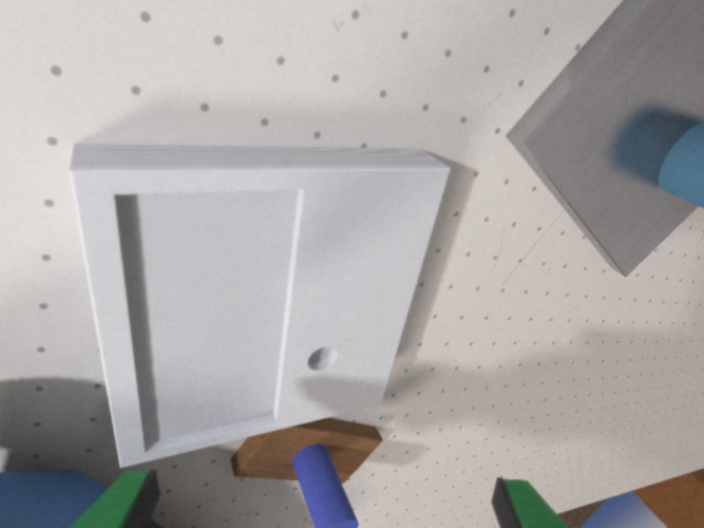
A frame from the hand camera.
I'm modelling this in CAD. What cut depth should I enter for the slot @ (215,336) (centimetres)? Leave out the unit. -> 0.4
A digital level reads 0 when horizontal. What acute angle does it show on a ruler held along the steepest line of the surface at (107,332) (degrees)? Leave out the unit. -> 0
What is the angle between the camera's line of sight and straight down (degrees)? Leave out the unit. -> 42
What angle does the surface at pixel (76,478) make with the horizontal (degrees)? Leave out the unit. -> 57
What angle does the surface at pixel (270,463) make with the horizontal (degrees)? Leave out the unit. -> 0
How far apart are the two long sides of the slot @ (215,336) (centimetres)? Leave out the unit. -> 4.5
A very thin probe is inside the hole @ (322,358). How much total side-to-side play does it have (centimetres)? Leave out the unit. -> 1.1
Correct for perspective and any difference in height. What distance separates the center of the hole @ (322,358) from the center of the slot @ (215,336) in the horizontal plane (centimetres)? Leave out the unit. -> 4.1
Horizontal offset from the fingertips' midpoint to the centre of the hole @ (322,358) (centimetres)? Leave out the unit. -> 2.9
